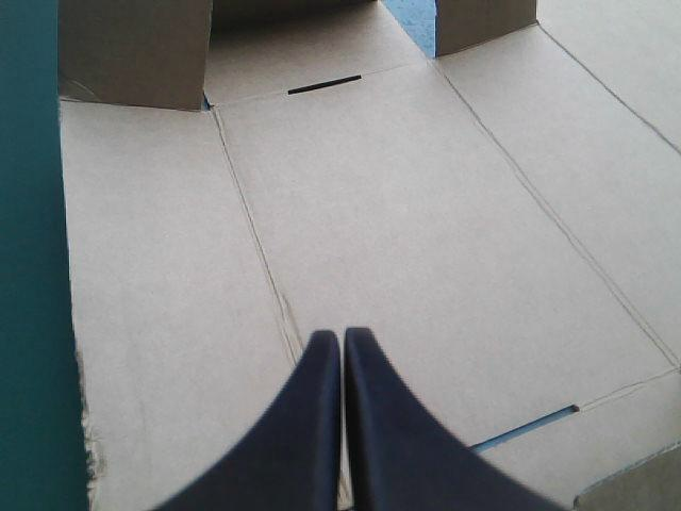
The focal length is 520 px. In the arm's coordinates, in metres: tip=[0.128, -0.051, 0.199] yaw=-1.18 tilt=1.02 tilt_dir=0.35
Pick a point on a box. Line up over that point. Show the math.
Box: pixel (404, 213)
Going straight down, the gripper lands at: (321, 498)
Offset right in the image ≈ 0.052 m
Offset up in the image ≈ 0.161 m
Image right, in the arm's axes = (cos(yaw), sin(yaw)) = (cos(-1.18), sin(-1.18)) = (0.381, -0.925)
Image up, in the arm's axes = (-sin(yaw), cos(yaw)) = (0.925, 0.381)
Move = offset right × image right + offset up × image up = 0.052 × (0.381, -0.925) + 0.161 × (0.925, 0.381) = (0.169, 0.013) m
Target = tip + move = (0.128, -0.051) + (0.169, 0.013) = (0.297, -0.038) m
Length of the move = √(0.169² + 0.013²) = 0.169 m
Lined up already (within 0.02 m)? 0.169 ≥ 0.02, so no
